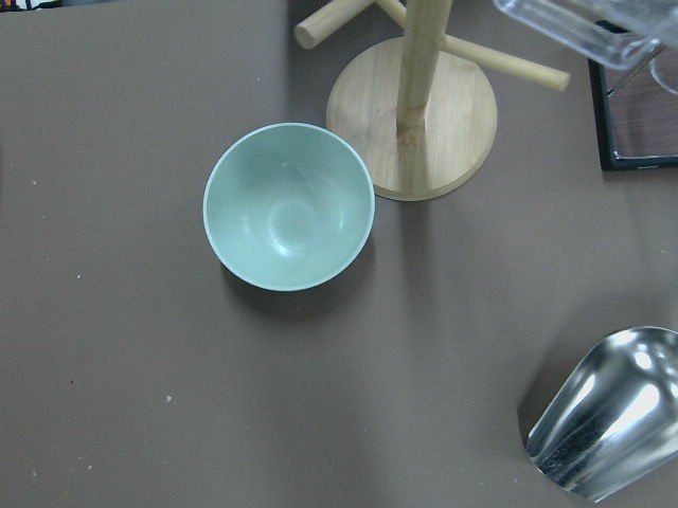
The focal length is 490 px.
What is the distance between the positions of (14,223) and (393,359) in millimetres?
364

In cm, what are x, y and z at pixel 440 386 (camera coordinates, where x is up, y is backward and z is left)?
(-11.0, -40.0, -8.2)

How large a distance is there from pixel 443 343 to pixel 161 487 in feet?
0.859

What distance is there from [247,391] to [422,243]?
0.633ft

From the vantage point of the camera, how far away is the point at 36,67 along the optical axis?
0.468m

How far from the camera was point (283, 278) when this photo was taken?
1.277ft

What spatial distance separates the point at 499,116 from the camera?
1.411 feet

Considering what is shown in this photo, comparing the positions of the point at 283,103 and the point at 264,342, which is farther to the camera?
the point at 283,103

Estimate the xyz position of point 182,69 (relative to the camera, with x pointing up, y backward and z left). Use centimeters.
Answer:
(17.1, -45.7, 14.7)

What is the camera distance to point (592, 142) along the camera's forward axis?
16.57 inches

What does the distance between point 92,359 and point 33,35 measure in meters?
0.319

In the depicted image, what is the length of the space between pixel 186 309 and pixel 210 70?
0.221m

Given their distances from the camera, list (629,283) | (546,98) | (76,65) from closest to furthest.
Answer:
(629,283) < (546,98) < (76,65)

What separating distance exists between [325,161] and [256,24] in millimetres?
164

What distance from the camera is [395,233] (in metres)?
0.421

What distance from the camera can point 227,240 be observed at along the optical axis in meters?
0.386

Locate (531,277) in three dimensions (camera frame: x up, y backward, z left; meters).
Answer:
(-0.021, -0.408, -0.159)

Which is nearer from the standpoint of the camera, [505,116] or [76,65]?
[505,116]

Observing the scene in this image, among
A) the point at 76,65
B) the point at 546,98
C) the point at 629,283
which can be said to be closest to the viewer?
the point at 629,283

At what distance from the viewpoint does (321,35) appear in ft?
0.618

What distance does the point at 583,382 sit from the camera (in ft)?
1.199

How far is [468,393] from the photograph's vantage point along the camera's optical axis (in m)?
0.398

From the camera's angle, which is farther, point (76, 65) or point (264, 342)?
point (76, 65)
